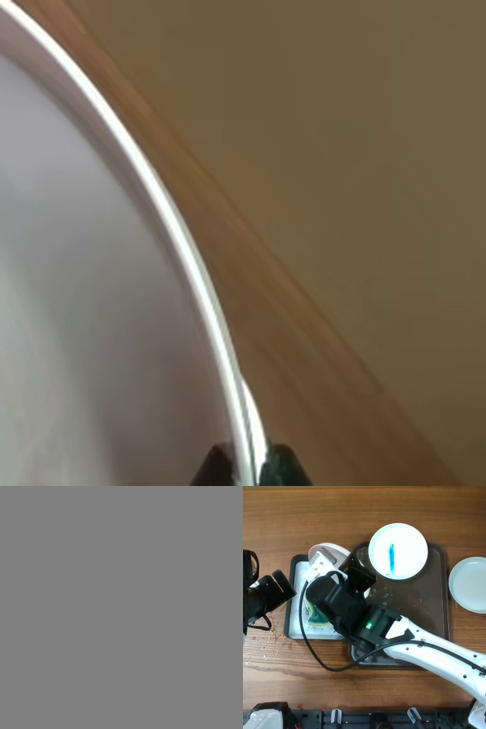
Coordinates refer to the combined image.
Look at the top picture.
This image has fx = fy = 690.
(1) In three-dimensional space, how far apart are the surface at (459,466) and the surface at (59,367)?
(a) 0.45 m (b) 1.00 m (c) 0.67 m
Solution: c
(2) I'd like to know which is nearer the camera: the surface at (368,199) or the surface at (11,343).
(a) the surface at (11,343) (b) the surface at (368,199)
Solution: a
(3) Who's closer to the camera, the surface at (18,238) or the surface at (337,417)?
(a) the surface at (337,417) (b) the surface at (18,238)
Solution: b
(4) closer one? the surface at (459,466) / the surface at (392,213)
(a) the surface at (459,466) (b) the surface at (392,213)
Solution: b
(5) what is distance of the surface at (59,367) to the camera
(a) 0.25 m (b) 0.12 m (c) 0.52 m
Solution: b
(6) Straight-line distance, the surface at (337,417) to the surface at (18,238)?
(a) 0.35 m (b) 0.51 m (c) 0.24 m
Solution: b
